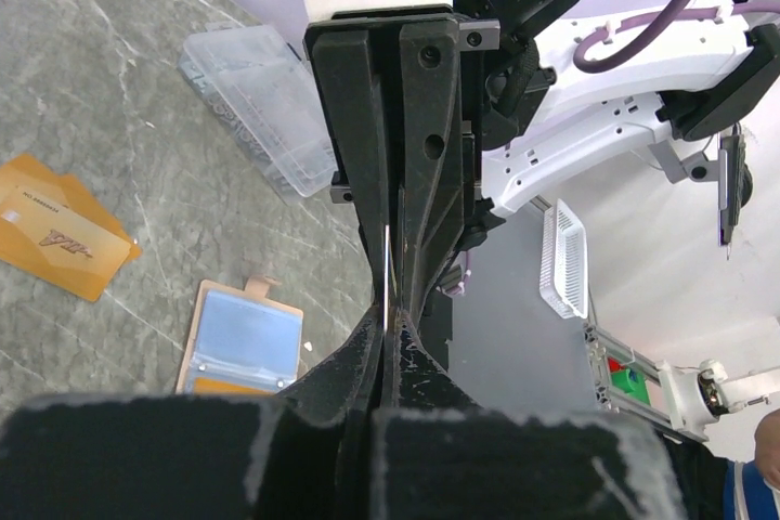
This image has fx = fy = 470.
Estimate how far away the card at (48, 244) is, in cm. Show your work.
Physical span ≈ 5.8 cm
Endpoints: (34, 274), (66, 208)
Span in the image = sqrt((66 - 34)^2 + (274 - 208)^2) = 73 px
Depth = focal length * physical span / span in the image = 470 * 5.8 / 73 = 37.3 cm
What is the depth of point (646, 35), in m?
0.32
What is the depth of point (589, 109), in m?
0.45
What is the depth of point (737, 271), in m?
1.77
